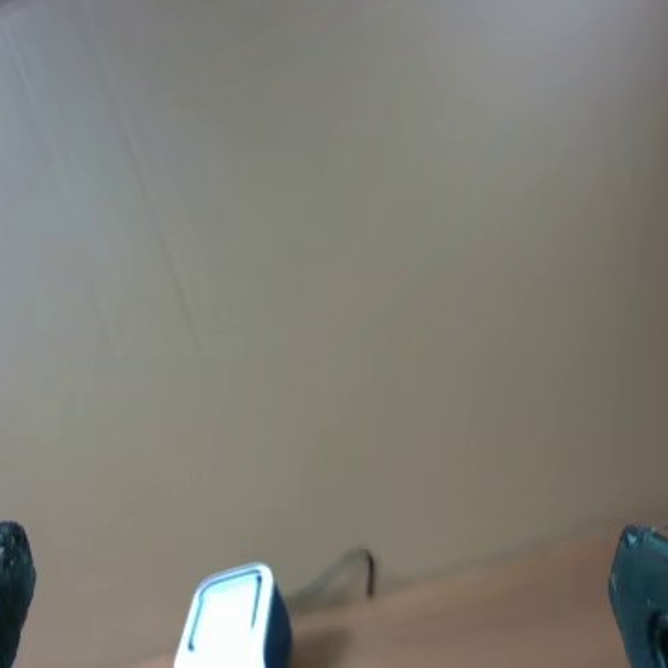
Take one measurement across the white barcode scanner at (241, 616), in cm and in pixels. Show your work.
Actual span ≈ 9.8 cm
Opposite edges: (188, 616), (288, 616)
Apparent span = 288 - 188 = 100 px
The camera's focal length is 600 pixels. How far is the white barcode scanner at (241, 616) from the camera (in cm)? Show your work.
Distance from the camera = focal length * actual span / apparent span = 600 * 9.8 / 100 = 58.8 cm
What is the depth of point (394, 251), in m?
0.623
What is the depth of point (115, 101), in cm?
65.4
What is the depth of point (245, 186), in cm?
64.1
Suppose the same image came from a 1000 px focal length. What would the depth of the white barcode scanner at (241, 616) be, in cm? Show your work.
Distance from the camera = focal length * actual span / apparent span = 1000 * 9.8 / 100 = 98.0 cm
